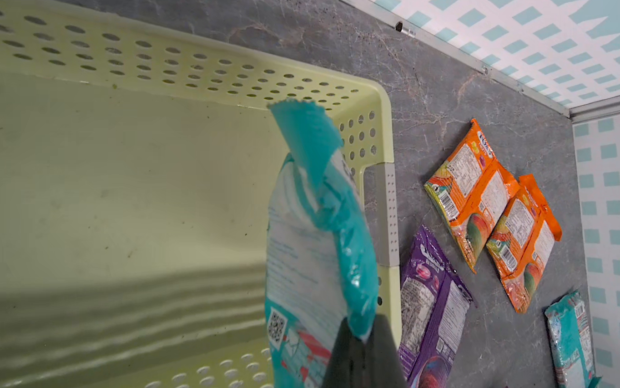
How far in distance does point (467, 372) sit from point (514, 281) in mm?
142

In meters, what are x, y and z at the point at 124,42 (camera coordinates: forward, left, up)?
(0.193, 0.107, 0.085)

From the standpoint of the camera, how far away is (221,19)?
282 millimetres

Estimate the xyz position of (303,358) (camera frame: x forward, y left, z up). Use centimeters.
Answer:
(10.7, 0.1, -5.0)

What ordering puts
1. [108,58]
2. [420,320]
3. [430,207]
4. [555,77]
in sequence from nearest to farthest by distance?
[108,58]
[420,320]
[430,207]
[555,77]

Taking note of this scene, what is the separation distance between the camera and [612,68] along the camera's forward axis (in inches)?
18.37

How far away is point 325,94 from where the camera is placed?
0.861ft

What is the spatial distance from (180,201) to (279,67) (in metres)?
0.124

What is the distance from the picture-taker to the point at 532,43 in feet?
1.413

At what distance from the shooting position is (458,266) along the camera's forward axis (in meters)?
0.398

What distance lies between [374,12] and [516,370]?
0.528 meters

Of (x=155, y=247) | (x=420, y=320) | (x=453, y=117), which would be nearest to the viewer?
(x=155, y=247)

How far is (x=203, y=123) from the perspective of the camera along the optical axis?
0.267m

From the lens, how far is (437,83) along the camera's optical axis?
1.325ft

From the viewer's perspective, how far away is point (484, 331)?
41.2 centimetres

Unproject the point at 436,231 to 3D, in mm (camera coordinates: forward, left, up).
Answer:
(385, -168, -45)

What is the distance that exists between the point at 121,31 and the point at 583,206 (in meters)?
0.888

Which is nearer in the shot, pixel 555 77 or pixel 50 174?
pixel 50 174

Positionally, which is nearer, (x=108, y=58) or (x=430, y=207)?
(x=108, y=58)

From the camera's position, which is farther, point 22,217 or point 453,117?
point 453,117

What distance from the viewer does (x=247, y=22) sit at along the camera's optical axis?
0.291 m

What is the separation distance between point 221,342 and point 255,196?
0.357 feet

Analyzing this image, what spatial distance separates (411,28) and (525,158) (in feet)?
1.005
